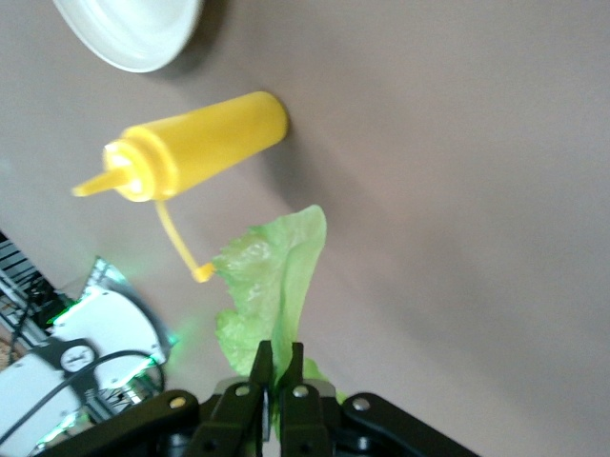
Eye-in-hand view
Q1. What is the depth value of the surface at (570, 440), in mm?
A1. Around 335 mm.

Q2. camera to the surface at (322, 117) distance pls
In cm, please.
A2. Approximately 30 cm.

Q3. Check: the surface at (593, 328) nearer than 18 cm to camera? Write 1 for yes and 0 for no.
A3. 0

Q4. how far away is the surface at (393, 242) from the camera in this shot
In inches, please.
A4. 13 in or so.

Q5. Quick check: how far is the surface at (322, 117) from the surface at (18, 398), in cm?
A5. About 54 cm.

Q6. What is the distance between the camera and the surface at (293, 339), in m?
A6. It's about 0.15 m away.

